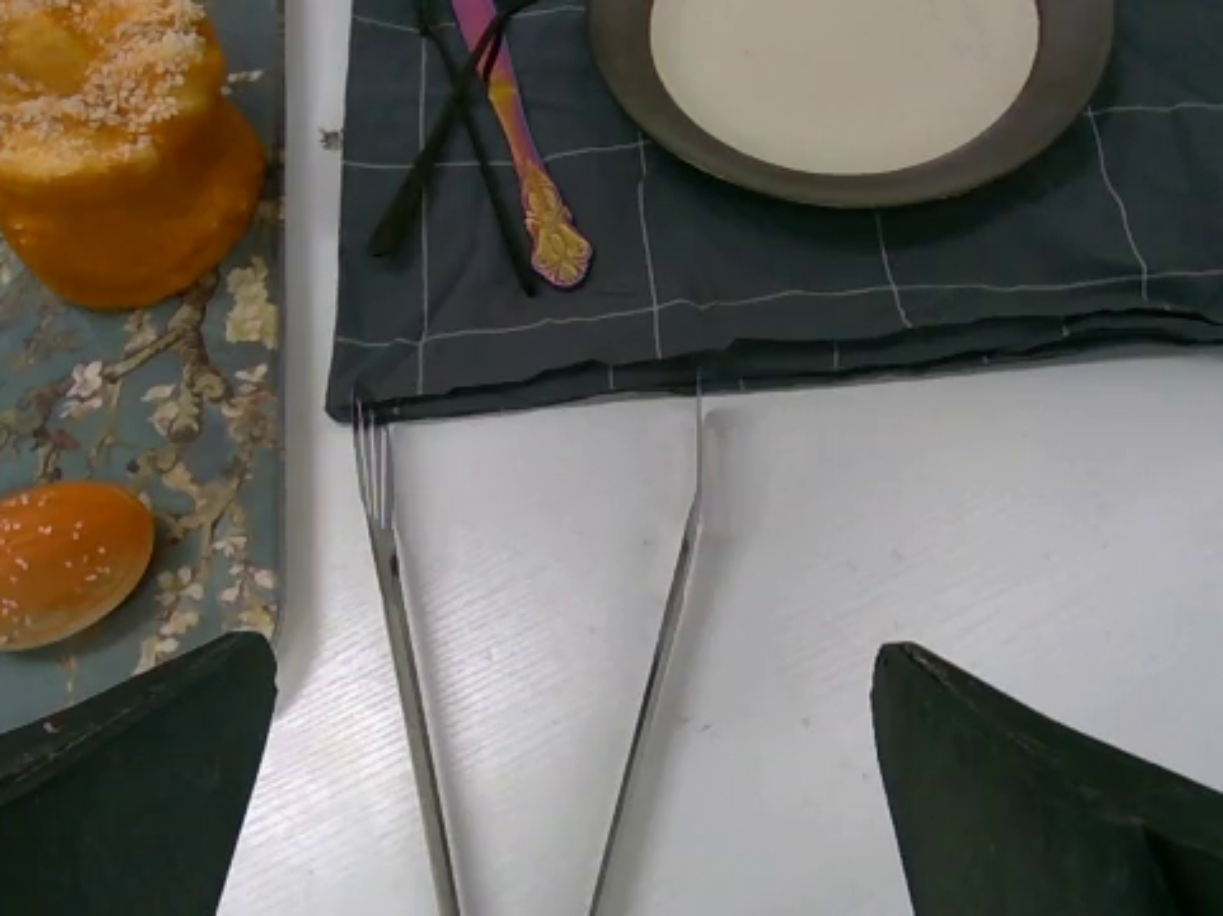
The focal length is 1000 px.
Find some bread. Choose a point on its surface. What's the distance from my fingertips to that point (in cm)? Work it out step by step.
Where the fingertips would meet: at (566, 658), depth ≈ 14.9 cm
Bread: at (29, 573), depth ≈ 34.4 cm
Forward = object depth − fingertip depth = 34.4 − 14.9 = 19.5 cm
Right of the fingertips ≈ -19.5 cm
Down from the fingertips ≈ -0.7 cm
Straight-line distance = √(forward² + right² + down²) = √(19.5² + (-19.5)² + (-0.7)²) = 27.6 cm
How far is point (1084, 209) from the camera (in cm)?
40.1
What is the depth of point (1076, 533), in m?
0.366
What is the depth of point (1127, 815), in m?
0.082
